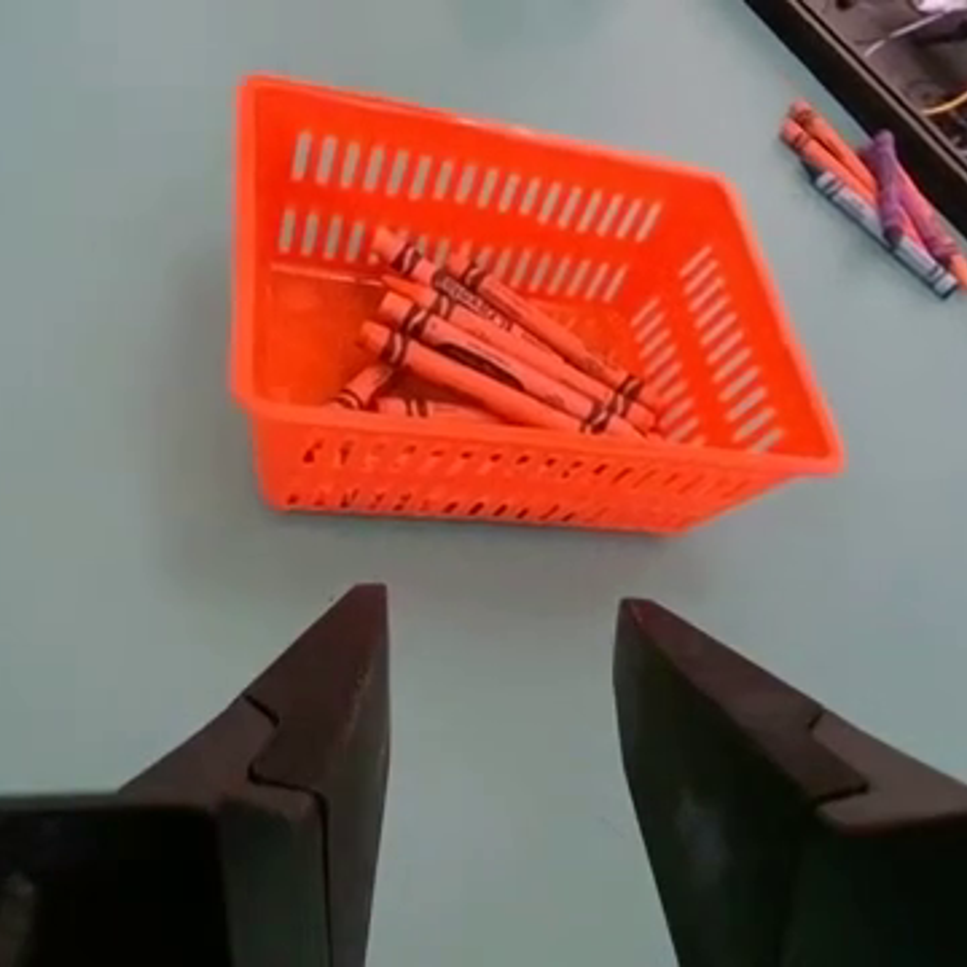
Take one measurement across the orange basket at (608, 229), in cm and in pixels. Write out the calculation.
Actual size ≈ 11.2 cm
Edges: (525, 521), (548, 137)
Apparent size = √((548 − 525)² + (521 − 137)²) = 385 px
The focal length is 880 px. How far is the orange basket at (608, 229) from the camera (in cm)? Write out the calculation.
Depth = focal length × actual size ÷ apparent size = 880 × 11.2 ÷ 385 = 25.6 cm
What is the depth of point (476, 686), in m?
0.213
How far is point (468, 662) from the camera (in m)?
0.216
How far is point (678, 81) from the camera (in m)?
0.411
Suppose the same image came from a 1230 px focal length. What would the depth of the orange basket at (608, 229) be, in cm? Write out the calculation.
Depth = focal length × actual size ÷ apparent size = 1230 × 11.2 ÷ 385 = 35.8 cm
